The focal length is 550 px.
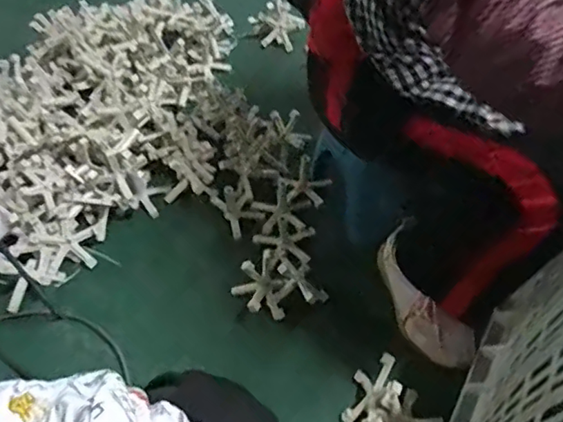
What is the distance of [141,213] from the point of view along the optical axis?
103.8 cm

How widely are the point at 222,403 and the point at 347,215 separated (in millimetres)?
572

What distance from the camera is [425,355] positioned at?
0.804 meters

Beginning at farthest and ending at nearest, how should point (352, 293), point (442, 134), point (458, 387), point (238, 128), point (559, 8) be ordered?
1. point (238, 128)
2. point (352, 293)
3. point (458, 387)
4. point (442, 134)
5. point (559, 8)

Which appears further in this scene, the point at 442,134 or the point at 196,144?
the point at 196,144

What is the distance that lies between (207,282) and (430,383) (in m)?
0.397

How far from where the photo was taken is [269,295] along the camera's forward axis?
0.882 meters

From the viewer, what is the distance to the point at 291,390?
82.8cm

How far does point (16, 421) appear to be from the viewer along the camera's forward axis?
12.01 inches

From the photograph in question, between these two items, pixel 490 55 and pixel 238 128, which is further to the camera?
pixel 238 128

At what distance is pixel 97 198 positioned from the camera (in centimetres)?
99.1

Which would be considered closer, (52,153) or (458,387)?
(458,387)

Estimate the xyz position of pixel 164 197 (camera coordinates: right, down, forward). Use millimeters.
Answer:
(-217, -25, 1048)

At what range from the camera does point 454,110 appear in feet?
1.962

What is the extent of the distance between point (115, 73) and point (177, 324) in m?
0.542

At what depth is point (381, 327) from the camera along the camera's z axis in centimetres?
83.1

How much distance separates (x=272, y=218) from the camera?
972 mm

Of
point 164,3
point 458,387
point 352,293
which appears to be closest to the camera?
point 458,387

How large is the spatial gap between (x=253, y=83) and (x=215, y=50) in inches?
4.55

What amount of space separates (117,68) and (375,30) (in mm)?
658

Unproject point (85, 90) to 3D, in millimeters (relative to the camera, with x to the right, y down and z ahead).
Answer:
(-396, -243, 1149)

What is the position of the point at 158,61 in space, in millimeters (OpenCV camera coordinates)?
(-255, -313, 1174)

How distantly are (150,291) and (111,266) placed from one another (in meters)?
0.086
